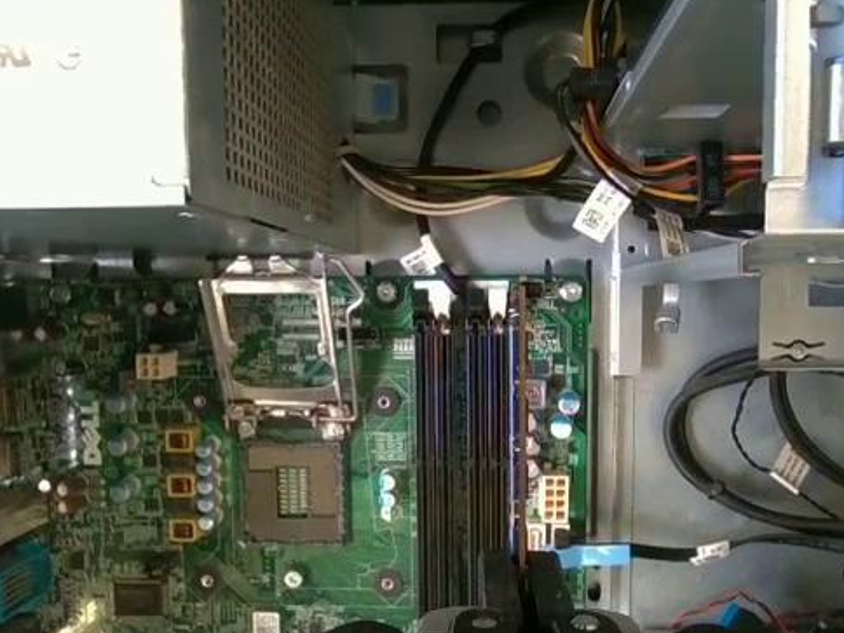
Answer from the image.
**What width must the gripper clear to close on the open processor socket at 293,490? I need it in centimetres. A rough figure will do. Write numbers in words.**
four centimetres

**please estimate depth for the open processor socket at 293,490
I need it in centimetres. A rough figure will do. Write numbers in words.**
twenty-eight centimetres

